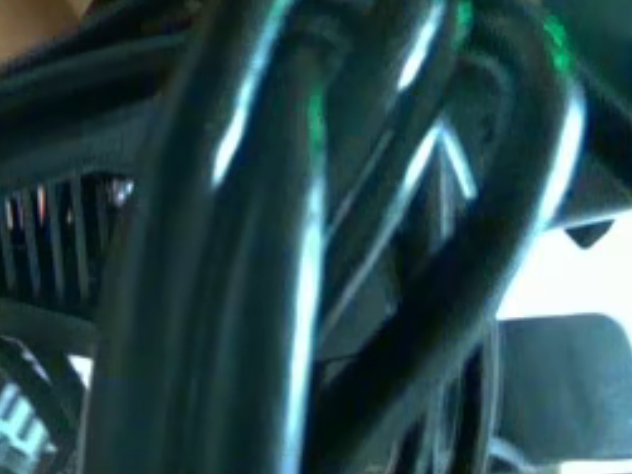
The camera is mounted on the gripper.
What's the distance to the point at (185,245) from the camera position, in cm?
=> 6.2
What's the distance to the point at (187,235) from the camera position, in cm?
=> 6.2
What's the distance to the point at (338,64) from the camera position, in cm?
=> 7.7
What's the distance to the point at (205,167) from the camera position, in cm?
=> 6.3
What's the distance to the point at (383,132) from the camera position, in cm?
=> 7.9
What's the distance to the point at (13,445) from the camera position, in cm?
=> 52.1
